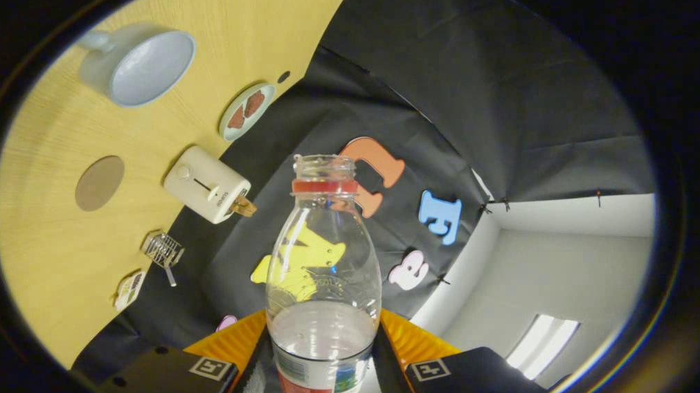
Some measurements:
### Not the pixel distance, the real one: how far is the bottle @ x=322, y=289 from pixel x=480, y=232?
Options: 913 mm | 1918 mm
1918 mm

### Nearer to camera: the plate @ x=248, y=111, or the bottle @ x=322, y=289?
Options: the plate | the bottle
the bottle

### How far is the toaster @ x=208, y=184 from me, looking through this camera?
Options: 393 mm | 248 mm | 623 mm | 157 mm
393 mm

